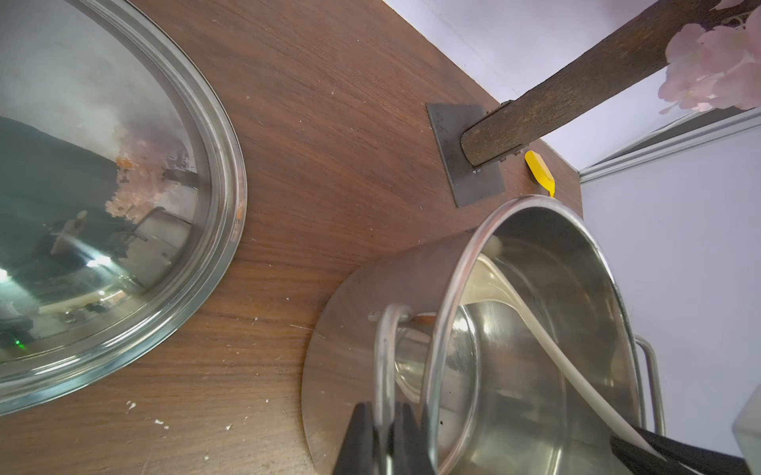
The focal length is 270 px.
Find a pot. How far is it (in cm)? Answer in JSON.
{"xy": [442, 365], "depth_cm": 11.1}
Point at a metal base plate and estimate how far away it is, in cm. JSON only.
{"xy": [477, 183], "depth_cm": 43.1}
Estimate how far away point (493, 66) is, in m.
0.47
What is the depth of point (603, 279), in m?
0.23
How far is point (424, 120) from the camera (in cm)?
38.9
